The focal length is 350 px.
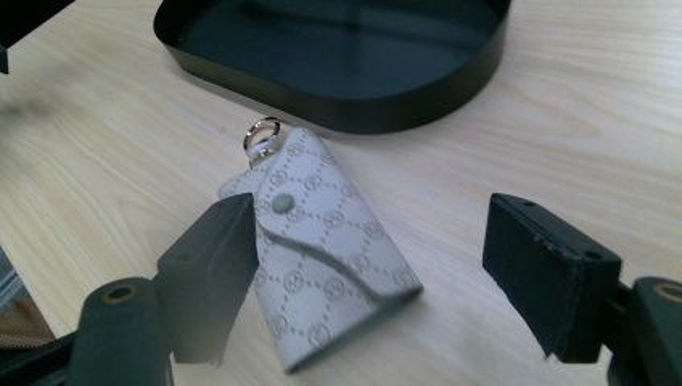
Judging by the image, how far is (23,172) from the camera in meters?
0.28

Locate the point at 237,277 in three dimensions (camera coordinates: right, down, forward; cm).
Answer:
(-2.5, 2.1, 8.5)

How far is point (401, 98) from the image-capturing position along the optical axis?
7.15 inches

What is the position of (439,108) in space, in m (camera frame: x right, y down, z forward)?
(0.055, -0.047, 0.194)

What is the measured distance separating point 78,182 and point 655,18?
389 millimetres

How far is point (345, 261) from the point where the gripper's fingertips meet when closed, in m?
0.04

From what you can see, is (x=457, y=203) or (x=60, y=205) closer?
(x=457, y=203)

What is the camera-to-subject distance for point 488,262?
10.3cm

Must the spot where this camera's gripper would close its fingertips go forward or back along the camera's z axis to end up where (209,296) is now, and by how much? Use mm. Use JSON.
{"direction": "back", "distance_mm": 44}

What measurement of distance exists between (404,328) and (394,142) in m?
0.10

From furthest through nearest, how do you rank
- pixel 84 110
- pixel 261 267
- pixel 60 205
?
pixel 84 110 → pixel 60 205 → pixel 261 267

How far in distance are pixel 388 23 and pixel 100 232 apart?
0.24 meters

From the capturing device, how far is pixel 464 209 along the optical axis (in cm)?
16.8

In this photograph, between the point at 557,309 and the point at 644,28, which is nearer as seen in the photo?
the point at 557,309

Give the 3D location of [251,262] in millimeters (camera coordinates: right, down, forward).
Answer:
(-24, 19, 96)

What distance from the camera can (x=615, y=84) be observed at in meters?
0.18

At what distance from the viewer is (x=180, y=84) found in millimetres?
288

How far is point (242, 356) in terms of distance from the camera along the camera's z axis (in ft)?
0.52

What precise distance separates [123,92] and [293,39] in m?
0.16

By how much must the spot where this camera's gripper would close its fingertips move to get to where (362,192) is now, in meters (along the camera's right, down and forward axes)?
(0.003, -0.007, 0.076)

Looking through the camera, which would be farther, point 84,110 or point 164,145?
point 84,110

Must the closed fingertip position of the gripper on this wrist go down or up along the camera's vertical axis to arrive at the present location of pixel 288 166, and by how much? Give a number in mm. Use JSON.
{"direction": "up", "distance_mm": 20}

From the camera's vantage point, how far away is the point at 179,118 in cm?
26.5

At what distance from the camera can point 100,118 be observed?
0.964 feet

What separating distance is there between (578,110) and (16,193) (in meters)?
0.39

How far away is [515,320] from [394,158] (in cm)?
9.8

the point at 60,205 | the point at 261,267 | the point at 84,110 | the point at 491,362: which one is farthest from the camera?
the point at 84,110
